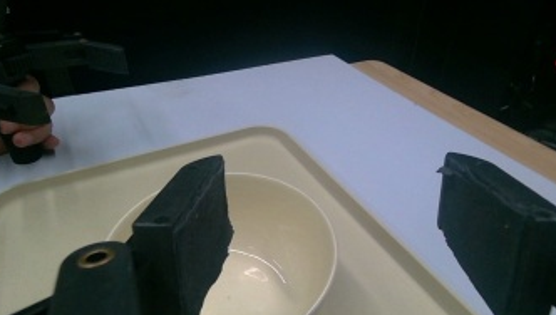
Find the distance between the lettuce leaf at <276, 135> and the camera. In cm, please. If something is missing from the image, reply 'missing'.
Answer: missing
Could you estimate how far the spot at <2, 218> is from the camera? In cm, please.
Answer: 29.9
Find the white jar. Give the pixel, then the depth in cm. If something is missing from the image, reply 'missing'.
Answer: missing
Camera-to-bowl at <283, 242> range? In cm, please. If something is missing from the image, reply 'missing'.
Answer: 25.0
